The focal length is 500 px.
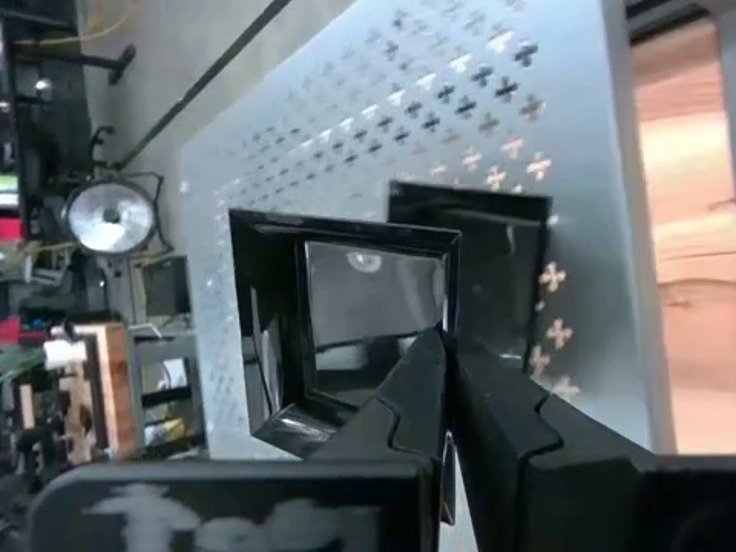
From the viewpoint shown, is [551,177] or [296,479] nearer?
[296,479]

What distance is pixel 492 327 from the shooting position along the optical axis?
0.477ft

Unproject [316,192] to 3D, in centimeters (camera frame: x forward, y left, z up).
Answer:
(23.1, 2.3, 3.8)

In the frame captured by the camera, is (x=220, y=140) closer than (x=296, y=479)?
No

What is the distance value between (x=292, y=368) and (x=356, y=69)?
0.394 feet

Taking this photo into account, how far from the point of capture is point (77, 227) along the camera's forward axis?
10.752 ft

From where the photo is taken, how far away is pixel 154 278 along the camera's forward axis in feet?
7.156

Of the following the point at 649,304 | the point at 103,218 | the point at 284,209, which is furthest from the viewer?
the point at 103,218

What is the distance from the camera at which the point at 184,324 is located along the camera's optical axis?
1920 millimetres

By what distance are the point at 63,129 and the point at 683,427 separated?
4.598 m

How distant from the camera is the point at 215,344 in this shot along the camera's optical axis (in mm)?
344

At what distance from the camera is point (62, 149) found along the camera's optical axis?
3.909 meters

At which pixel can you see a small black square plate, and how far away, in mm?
[350,313], 146 mm

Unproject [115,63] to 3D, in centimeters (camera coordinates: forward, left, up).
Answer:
(391.1, 190.8, 161.7)

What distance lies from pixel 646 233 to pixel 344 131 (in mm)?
129

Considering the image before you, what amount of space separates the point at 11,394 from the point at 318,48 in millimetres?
2230

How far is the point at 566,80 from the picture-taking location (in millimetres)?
128

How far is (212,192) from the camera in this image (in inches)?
12.78
